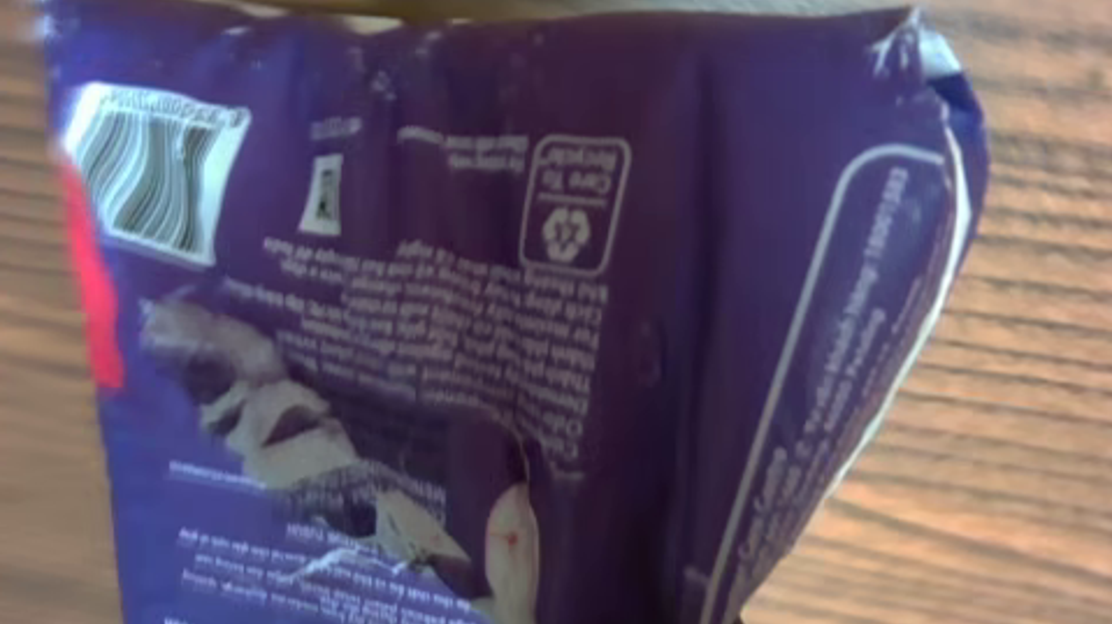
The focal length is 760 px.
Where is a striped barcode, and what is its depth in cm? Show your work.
Pixel: (149, 138)
Edges: (127, 240), (165, 94)
Span in pixels = sqrt((165 - 127)^2 + (240 - 94)^2) = 151 px
Real span ≈ 3.0 cm
Distance from the camera = focal length * real span / span in pixels = 760 * 3.0 / 151 = 15.1 cm
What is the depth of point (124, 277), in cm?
15.0
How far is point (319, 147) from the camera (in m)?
0.135
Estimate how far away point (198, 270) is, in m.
0.146
